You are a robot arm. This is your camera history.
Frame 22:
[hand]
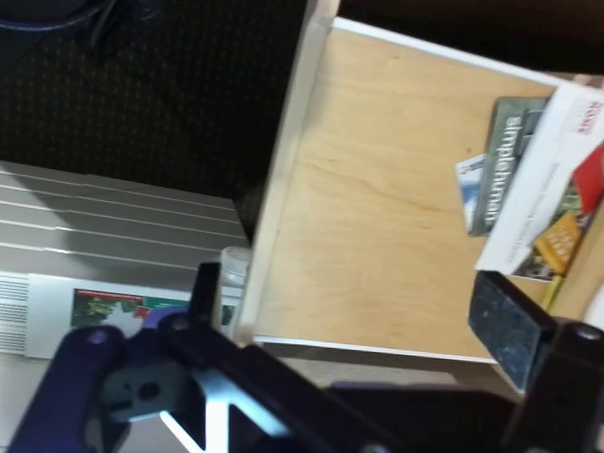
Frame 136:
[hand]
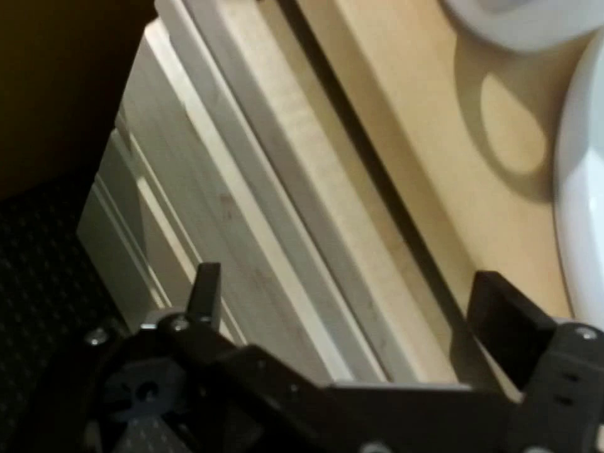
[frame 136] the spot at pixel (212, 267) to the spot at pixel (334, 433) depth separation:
7.3 cm
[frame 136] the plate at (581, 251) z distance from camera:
23.1 cm
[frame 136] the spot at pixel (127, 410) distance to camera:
11.0 cm
